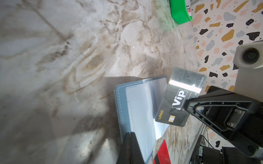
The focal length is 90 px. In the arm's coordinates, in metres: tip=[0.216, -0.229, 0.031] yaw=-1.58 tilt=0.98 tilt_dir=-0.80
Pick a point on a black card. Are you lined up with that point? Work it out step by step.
Black card: at (176, 102)
Where the gripper would land if it went straight down: (117, 132)
Offset right in the picture ≈ 0.080 m
Offset up in the picture ≈ 0.033 m
Picture right, in the arm's axes = (cos(yaw), sin(yaw)) = (cos(-1.58), sin(-1.58)) = (-0.009, -1.000)
Picture up, in the arm's axes = (-sin(yaw), cos(yaw)) = (1.000, -0.009)
Move = offset right × picture right + offset up × picture up = 0.080 × (-0.009, -1.000) + 0.033 × (1.000, -0.009) = (0.032, -0.080) m
Goal = tip + move = (0.216, -0.229) + (0.032, -0.080) = (0.248, -0.309) m
Distance to move = √(0.032² + (-0.080)²) = 0.086 m
Lined up (within 0.02 m)? 0.086 ≥ 0.02, so no
